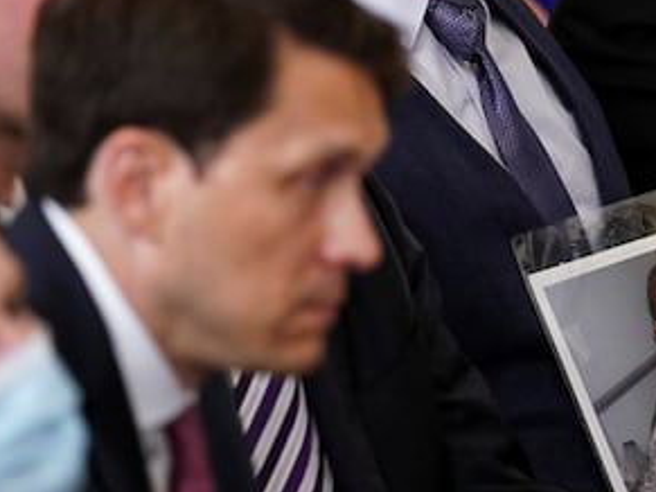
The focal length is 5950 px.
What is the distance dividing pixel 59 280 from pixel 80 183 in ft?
0.29

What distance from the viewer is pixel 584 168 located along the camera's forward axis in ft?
24.3

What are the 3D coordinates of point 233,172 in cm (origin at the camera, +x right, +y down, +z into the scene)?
(-8, -6, 498)

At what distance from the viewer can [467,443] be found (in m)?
6.37

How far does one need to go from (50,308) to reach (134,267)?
0.08m

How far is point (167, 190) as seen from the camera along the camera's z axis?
197 inches

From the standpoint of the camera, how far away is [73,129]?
5.05 metres

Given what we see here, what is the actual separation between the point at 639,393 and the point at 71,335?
1.74 metres

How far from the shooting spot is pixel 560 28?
8.01 metres

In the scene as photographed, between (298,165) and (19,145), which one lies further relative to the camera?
(19,145)

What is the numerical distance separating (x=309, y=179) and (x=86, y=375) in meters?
0.25

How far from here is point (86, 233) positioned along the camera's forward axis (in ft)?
16.8

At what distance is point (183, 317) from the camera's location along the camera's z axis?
5.03 metres

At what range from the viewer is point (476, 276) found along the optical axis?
22.7ft

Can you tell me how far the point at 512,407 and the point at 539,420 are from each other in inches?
1.4

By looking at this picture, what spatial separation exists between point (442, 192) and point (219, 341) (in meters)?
1.91

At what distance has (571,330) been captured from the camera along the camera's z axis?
6.66m

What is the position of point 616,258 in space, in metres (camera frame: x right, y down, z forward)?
(0.33, 0.01, 6.77)

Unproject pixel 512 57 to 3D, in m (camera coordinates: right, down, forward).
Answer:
(0.23, -0.24, 7.47)
